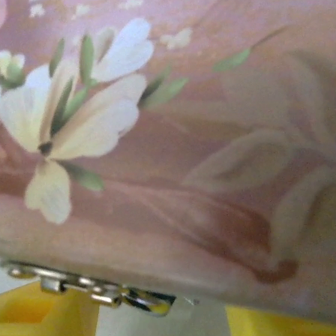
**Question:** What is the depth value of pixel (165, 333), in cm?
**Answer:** about 11.1 centimeters

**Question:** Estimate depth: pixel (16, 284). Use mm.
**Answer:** about 134 millimeters

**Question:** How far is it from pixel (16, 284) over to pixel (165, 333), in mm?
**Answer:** about 74 millimeters

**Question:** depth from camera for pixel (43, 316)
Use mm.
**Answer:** about 72 millimeters

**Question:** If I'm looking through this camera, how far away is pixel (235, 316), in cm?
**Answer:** about 7.4 centimeters

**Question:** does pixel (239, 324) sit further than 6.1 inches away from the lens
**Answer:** no

